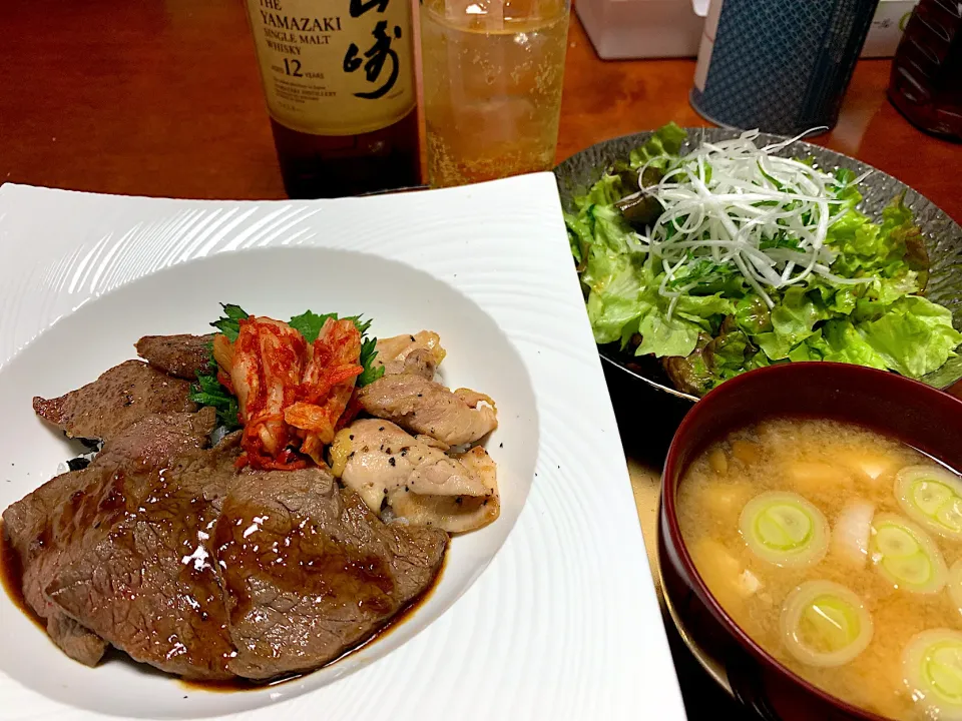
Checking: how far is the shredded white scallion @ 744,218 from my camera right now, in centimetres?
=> 42.1 centimetres
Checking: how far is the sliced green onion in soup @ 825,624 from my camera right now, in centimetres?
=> 25.4 centimetres
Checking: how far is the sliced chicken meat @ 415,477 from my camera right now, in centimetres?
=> 32.5 centimetres
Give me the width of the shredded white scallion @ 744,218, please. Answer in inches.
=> 3.8 inches
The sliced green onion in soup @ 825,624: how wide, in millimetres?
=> 25 millimetres
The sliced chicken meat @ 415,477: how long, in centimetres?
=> 6.3 centimetres
